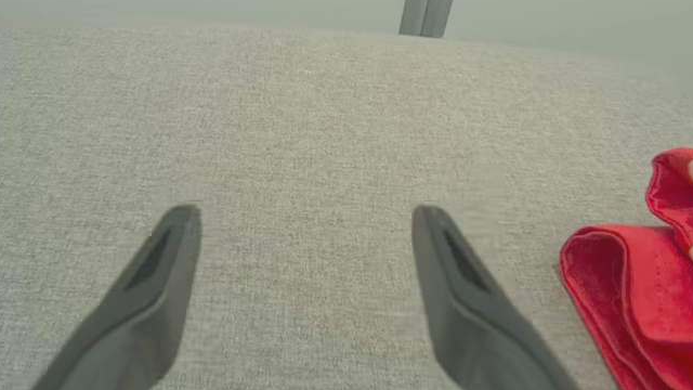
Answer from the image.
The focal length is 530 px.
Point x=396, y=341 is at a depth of 20.2 cm.
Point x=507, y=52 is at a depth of 45.2 cm.
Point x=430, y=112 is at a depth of 33.4 cm.
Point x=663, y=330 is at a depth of 20.2 cm.
